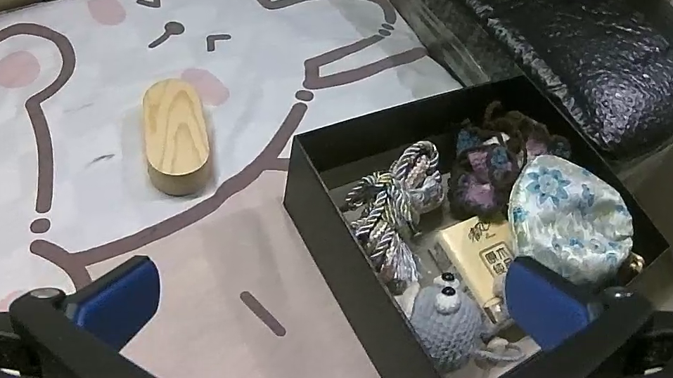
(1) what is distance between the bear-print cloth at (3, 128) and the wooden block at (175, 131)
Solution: 15.1 centimeters
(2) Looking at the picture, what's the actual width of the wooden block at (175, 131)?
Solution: 4.5 centimeters
